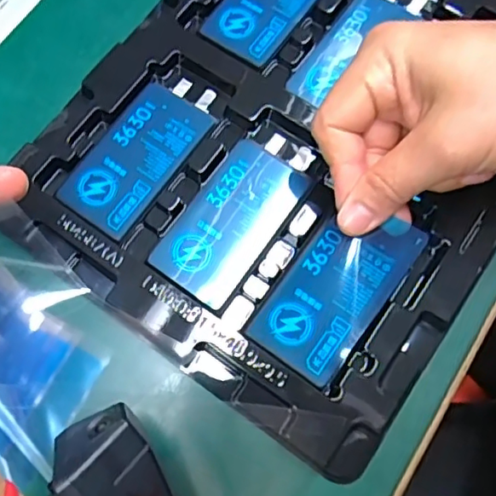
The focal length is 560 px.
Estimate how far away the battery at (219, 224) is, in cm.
27.7
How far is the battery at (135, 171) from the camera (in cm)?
29.0
